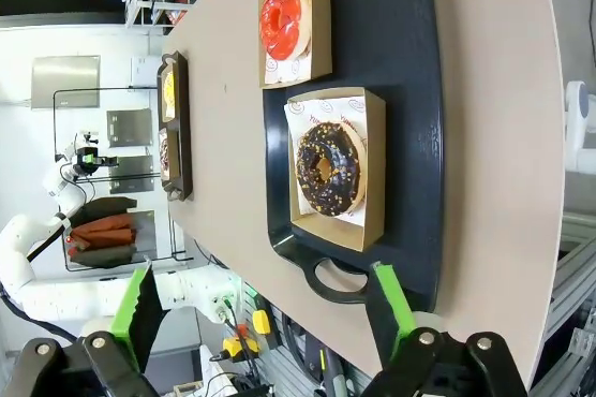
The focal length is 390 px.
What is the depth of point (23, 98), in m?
4.067
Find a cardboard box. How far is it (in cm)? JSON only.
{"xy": [352, 236], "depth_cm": 36.8}
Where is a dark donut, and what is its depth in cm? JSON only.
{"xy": [328, 142], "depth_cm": 37.8}
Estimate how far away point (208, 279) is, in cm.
112.5
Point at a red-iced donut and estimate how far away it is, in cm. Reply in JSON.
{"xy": [285, 14], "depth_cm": 42.4}
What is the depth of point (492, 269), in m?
0.250
